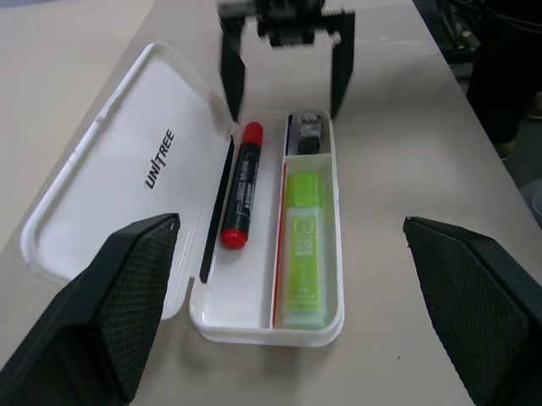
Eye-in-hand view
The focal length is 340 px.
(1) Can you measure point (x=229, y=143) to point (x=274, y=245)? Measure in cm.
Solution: 11 centimetres
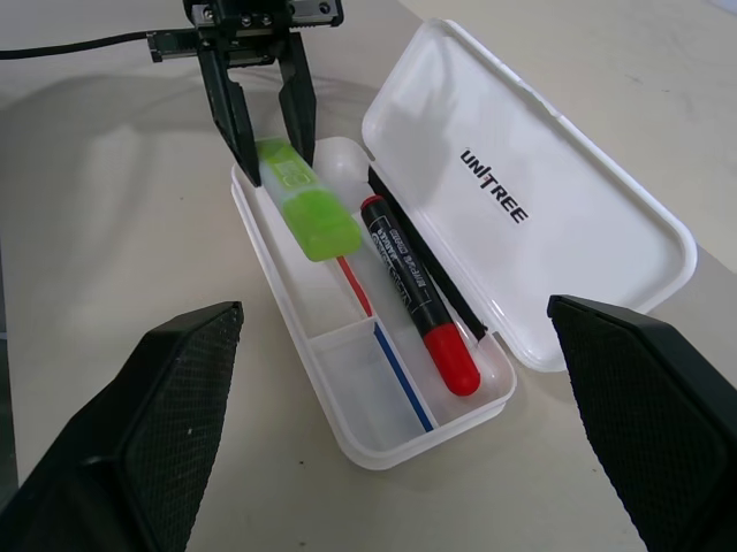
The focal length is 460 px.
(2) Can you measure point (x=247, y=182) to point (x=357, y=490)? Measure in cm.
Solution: 19 centimetres
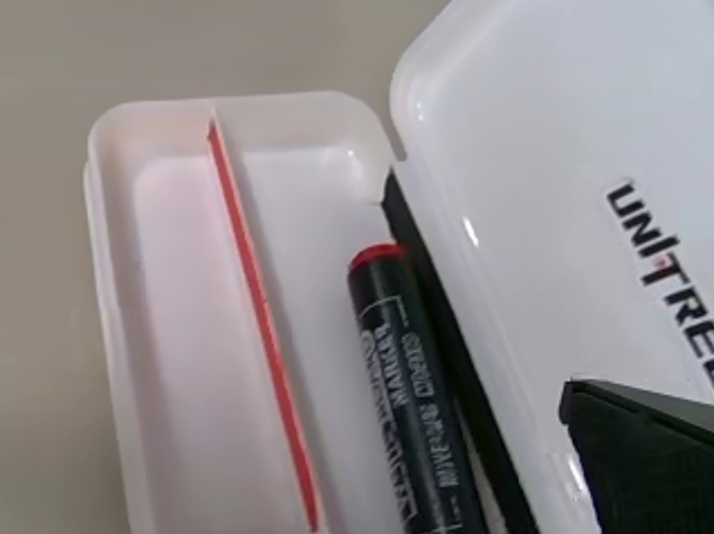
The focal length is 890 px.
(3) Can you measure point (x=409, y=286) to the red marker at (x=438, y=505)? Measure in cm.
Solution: 6 centimetres
